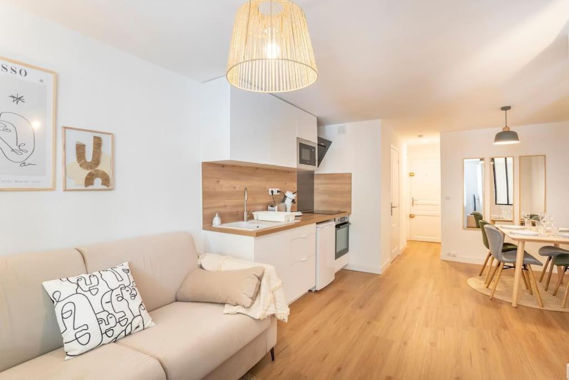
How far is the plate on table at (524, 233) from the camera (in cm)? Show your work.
Edge pixels: (510, 232), (538, 234)
Real size ≈ 32.5 cm
Size in pixels = sqrt((538 - 510)^2 + (234 - 232)^2) = 28 px
Focal length ≈ 280 px
Distance from the camera = focal length * real size / size in pixels = 280 * 32.5 / 28 = 325.0 cm
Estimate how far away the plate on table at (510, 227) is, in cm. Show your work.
Edge pixels: (496, 226), (525, 227)
Real size ≈ 38.3 cm
Size in pixels = sqrt((525 - 496)^2 + (227 - 226)^2) = 29 px
Distance from the camera = focal length * real size / size in pixels = 280 * 38.3 / 29 = 369.8 cm
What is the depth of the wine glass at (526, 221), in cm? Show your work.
Edge pixels: (526, 213), (528, 228)
Real size ≈ 21.6 cm
Size in pixels = sqrt((528 - 526)^2 + (228 - 213)^2) = 15 px
Distance from the camera = focal length * real size / size in pixels = 280 * 21.6 / 15 = 403.2 cm
